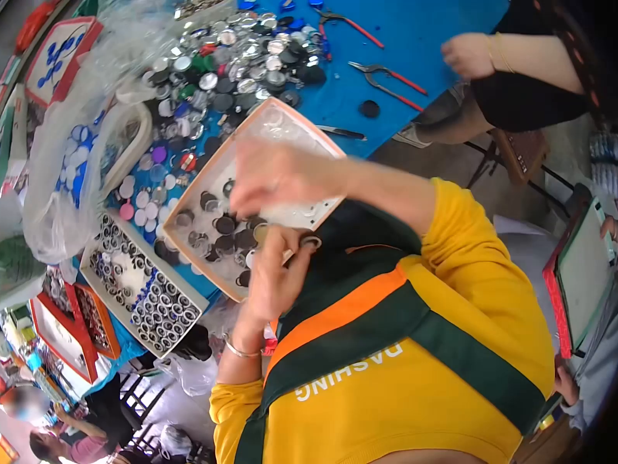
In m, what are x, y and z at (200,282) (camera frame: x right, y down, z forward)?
(-0.198, 0.094, 0.400)

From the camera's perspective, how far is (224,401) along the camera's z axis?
268 mm

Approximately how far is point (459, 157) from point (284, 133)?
0.948 meters

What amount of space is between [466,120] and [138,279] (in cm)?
94.2

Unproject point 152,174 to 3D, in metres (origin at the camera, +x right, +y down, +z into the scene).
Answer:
(-0.284, -0.110, 0.359)

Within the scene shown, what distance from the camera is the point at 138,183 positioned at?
1.184 ft

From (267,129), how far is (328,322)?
0.988 ft

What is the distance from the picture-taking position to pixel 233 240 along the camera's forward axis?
0.378 m

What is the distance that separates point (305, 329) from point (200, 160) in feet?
1.033

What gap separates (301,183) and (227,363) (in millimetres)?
272

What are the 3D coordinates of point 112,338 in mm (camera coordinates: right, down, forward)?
(-475, 265, 390)

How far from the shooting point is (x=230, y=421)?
22.8cm

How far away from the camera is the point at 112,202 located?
35.8 centimetres

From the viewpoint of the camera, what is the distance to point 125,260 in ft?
1.242

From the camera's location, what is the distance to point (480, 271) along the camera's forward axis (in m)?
0.212

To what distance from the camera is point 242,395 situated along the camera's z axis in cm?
27.5

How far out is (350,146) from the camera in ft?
1.228

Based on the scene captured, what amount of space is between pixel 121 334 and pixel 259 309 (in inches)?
17.93
